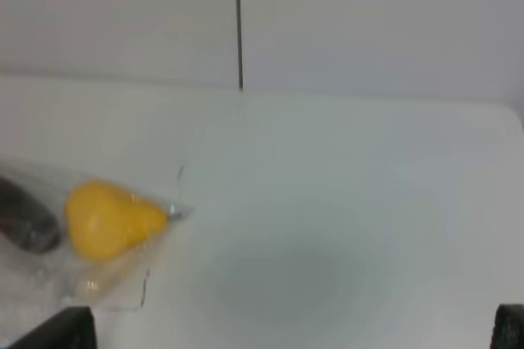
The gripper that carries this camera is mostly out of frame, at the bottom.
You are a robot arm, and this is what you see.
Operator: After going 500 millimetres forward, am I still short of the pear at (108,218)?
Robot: no
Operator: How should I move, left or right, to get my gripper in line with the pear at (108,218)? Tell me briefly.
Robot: Left, no doubt.
